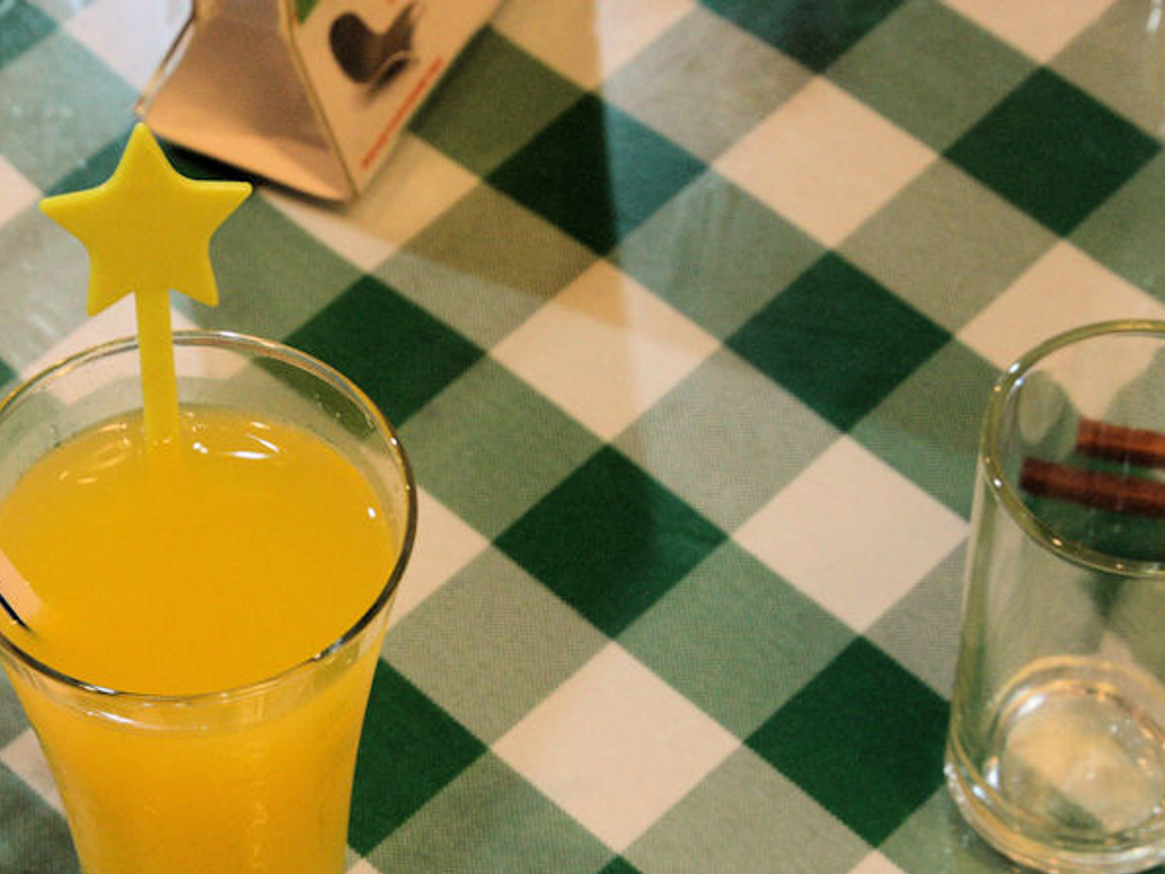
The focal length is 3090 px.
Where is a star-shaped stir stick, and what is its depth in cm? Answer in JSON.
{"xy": [149, 253], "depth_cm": 56.5}
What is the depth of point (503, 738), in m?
0.725
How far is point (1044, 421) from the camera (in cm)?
67.7
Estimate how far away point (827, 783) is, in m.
0.712
